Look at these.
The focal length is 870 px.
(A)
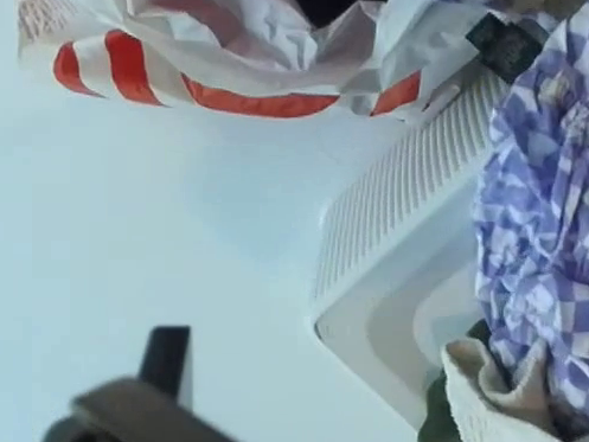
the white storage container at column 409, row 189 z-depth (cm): 52.2
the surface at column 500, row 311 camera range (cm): 46.5
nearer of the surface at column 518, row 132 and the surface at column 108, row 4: surface at column 518, row 132
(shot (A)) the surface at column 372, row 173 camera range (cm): 60.7
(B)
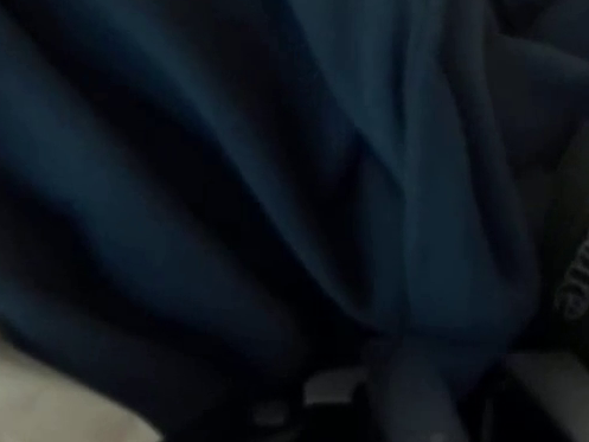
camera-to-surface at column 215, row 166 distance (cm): 14.4
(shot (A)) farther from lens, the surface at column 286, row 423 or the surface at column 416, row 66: surface at column 286, row 423
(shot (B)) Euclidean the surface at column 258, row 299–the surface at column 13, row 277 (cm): 4.0
